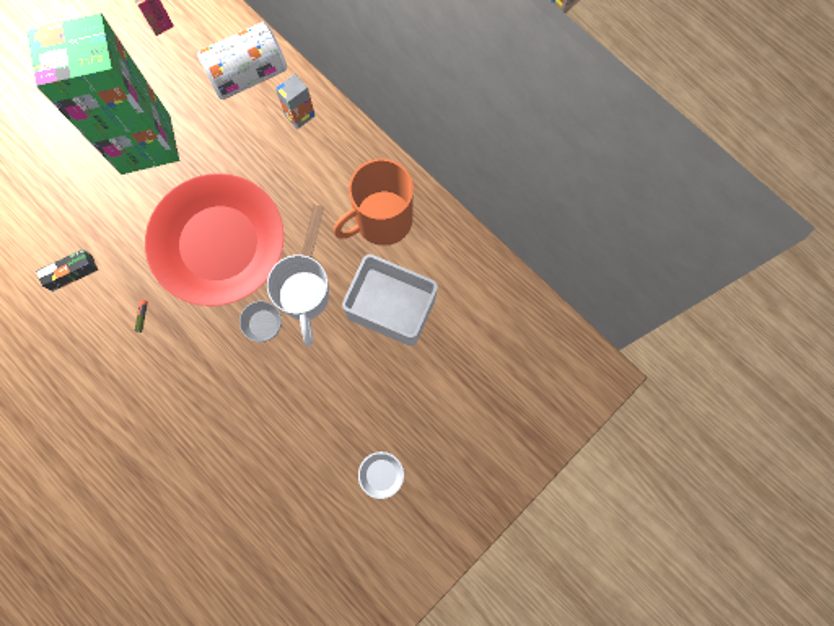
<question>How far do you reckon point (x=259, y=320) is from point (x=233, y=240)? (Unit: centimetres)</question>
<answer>12.3 centimetres</answer>
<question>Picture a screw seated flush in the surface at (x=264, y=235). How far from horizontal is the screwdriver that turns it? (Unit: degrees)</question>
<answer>65 degrees</answer>
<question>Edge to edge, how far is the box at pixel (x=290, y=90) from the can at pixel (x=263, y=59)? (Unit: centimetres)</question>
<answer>4.3 centimetres</answer>
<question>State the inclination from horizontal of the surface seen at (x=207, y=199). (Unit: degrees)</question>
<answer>24 degrees</answer>
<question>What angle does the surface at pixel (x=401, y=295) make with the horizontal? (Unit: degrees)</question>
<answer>0 degrees</answer>
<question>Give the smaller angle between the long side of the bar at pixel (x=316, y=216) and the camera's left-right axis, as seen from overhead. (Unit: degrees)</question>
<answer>78 degrees</answer>
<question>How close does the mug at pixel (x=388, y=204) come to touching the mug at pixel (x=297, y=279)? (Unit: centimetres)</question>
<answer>4.5 centimetres</answer>
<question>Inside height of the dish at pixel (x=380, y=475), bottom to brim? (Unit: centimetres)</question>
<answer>2.3 centimetres</answer>
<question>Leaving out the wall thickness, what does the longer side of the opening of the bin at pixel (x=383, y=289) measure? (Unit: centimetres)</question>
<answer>9.9 centimetres</answer>
